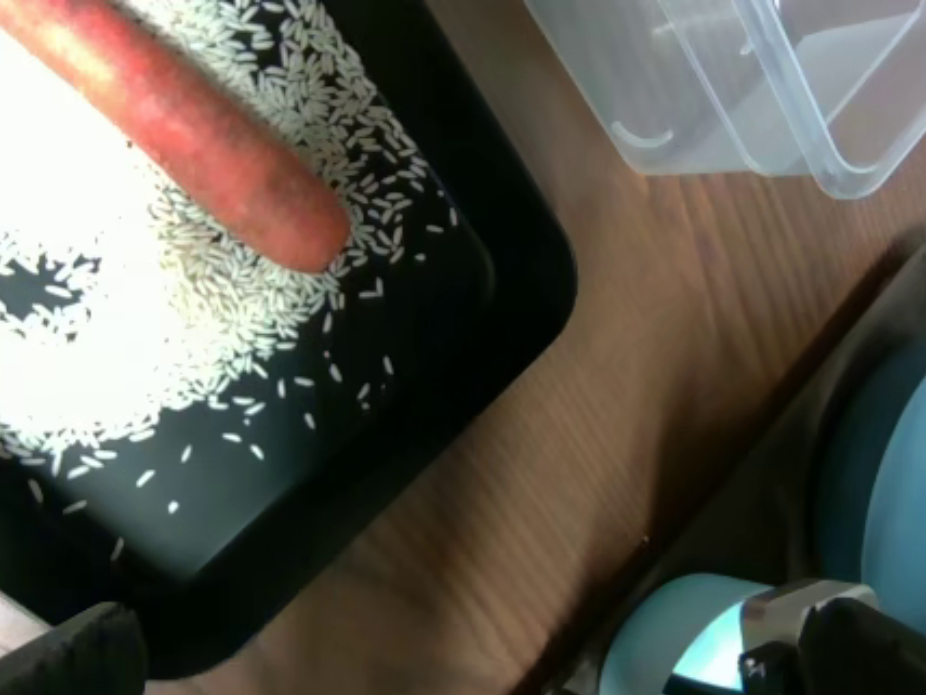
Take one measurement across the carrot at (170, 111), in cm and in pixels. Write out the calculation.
Physical size ≈ 2.6 cm
Endpoints: (140, 146), (203, 74)
Size in the image = √((203 - 140)² + (146 - 74)²) = 96 px
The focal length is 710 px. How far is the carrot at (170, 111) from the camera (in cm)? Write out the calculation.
Distance = focal length × physical size / size in the image = 710 × 2.6 / 96 = 19.2 cm
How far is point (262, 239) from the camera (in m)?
0.20
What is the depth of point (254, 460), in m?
0.23
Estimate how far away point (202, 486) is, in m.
0.23
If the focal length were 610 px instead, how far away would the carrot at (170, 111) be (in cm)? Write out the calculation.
Distance = focal length × physical size / size in the image = 610 × 2.6 / 96 = 16.5 cm
